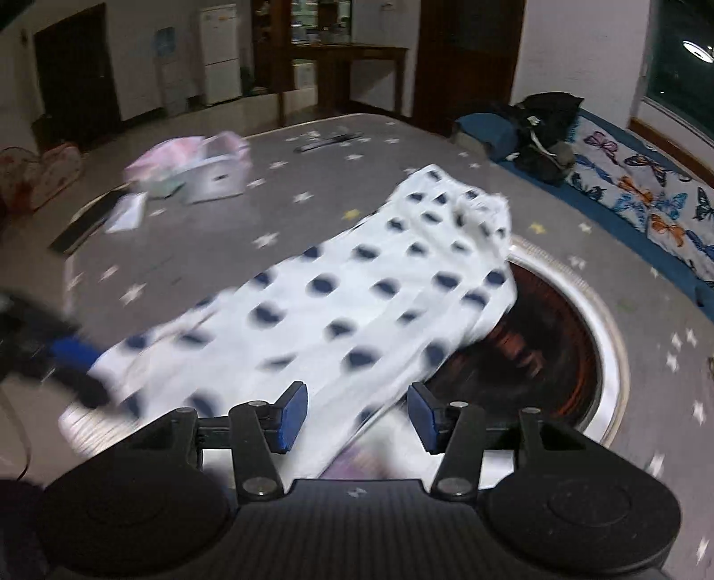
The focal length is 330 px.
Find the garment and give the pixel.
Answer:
(358, 294)

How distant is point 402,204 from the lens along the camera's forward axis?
1.237 feet

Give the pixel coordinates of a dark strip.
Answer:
(76,229)

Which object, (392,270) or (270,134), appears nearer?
(392,270)

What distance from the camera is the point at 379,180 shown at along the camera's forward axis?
17.98 inches

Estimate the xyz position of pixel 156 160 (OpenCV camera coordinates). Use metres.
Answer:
(-0.306, -0.226, 0.402)

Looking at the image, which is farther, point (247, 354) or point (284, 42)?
point (284, 42)

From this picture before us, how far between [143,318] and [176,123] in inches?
156.71

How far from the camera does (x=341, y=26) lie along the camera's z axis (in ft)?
6.95

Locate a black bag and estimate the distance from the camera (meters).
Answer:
[545,134], 1.212 meters

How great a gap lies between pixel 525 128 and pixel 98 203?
5.210ft

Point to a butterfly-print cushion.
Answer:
(647, 192)

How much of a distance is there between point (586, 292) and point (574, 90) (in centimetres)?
187.8

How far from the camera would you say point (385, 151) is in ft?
1.76

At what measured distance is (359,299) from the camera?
27.9cm

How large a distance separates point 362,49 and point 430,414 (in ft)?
8.62

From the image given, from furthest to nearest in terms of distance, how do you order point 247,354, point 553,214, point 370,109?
1. point 370,109
2. point 553,214
3. point 247,354

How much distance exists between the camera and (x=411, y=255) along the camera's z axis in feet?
1.07

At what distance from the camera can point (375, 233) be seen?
0.35 m

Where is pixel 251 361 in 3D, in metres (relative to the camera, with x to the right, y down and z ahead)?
(-0.073, 0.037, 0.220)

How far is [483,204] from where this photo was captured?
0.39 m
